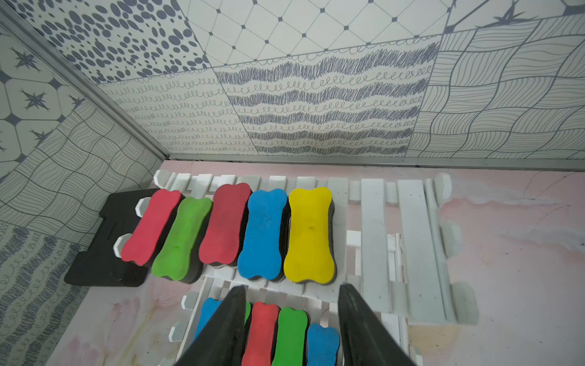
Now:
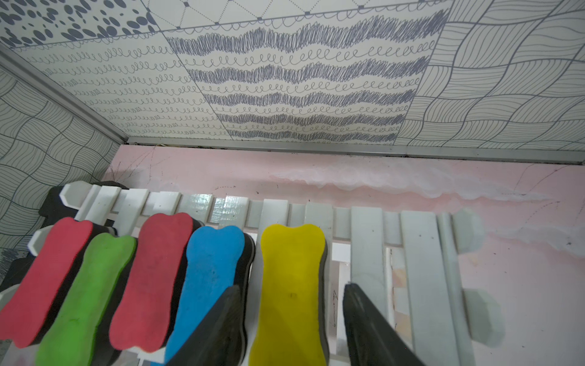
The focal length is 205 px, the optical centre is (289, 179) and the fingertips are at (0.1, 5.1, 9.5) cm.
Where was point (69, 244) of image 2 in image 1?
[165, 204]
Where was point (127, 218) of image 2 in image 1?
[199, 193]
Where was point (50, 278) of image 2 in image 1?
[155, 225]
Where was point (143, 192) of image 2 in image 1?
[209, 175]
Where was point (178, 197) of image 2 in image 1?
[234, 178]
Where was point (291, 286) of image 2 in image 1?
[310, 222]
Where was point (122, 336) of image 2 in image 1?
[207, 255]
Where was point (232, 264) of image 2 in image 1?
[279, 211]
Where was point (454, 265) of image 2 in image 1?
[435, 211]
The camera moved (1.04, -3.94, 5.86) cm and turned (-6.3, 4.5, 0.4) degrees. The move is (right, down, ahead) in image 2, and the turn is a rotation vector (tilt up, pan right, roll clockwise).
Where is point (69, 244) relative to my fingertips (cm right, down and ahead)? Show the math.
In image 1: (165, 204)
Lens distortion: small
With the camera's turn undone = (165, 204) rotated by (6.3, -4.5, -0.4) degrees = (143, 183)
Parallax in x = 143 - 69 = 74 px
Pixels from centre = 143 - 289 = -146 px
Depth = (focal length * move right - pixels from centre * move ahead) / parallax = (205 * 1.04 - (-146) * 5.86) / 74 = (213.2 - (-855.56)) / 74 = 1068.76 / 74 = 14.4 cm
Right of the camera ~ -15.5 cm
Down from the camera ~ 4.3 cm
From the fingertips = (right, down, depth) - fingertips = (-15.5, 4.3, 14.4) - (0.1, 5.1, 9.5) = (-15.6, -0.8, 4.9) cm
Would the fingertips close on that exact spot? no
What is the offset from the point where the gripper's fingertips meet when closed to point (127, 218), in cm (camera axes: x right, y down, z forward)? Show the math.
In image 1: (199, 193)
Lens distortion: small
With the camera's turn undone = (199, 193) rotated by (6.3, -4.5, -0.4) degrees = (179, 171)
Parallax in x = 179 - 127 = 52 px
Pixels from centre = 179 - 289 = -110 px
Depth = (focal length * move right - pixels from centre * move ahead) / parallax = (205 * 1.04 - (-110) * 5.86) / 52 = (213.2 - (-644.6)) / 52 = 857.8 / 52 = 16.5 cm
Right of the camera = (x - centre x) * depth / focal length = (127 - 289) * 16.5 / 205 = -13.0 cm
Down from the camera = (y - centre y) * depth / focal length = (218 - 179) * 16.5 / 205 = 3.1 cm
From the fingertips = (right, down, depth) - fingertips = (-13.0, 3.1, 16.5) - (0.1, 5.1, 9.5) = (-13.1, -2.0, 7.0) cm
Would the fingertips close on that exact spot? no
